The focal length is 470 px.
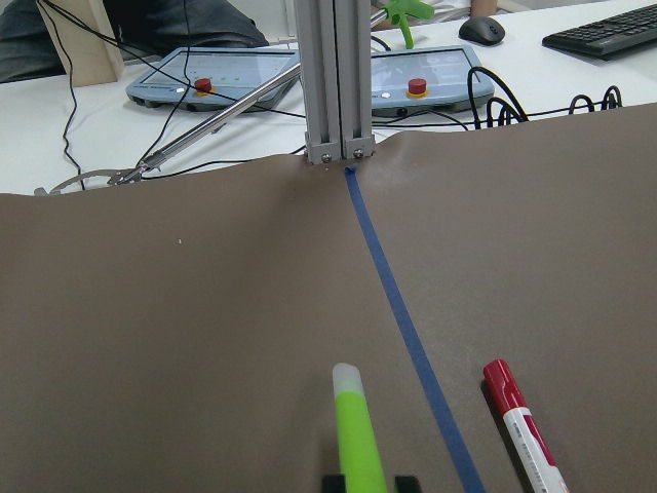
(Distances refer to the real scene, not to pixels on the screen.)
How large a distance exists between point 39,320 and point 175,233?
0.406 ft

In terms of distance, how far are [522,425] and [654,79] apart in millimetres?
826

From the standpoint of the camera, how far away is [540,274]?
35.1 cm

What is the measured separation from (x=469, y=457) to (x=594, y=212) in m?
0.25

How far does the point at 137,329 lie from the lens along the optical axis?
1.118ft

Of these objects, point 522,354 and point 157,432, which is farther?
point 522,354

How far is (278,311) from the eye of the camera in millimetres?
343

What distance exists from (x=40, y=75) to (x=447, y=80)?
936 millimetres

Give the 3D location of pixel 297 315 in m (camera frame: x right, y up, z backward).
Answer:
(-0.023, -0.051, -0.339)

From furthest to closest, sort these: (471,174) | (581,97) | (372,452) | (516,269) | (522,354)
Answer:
1. (581,97)
2. (471,174)
3. (516,269)
4. (522,354)
5. (372,452)

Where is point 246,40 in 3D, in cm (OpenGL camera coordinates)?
(-19.7, 49.2, -113.9)

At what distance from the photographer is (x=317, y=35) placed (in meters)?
0.40

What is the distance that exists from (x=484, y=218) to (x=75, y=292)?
339 mm

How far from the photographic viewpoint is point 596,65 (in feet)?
2.89

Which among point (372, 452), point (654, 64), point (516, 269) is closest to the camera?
point (372, 452)

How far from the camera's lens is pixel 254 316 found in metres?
0.34

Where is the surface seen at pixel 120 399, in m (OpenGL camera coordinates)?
(-0.131, -0.097, -0.298)

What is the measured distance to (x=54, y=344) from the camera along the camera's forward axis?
336 mm

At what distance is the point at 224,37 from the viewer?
1.14 meters

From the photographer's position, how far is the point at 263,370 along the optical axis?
307mm

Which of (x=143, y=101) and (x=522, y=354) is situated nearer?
(x=522, y=354)

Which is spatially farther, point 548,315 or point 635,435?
point 548,315

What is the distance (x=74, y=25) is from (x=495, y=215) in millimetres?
905
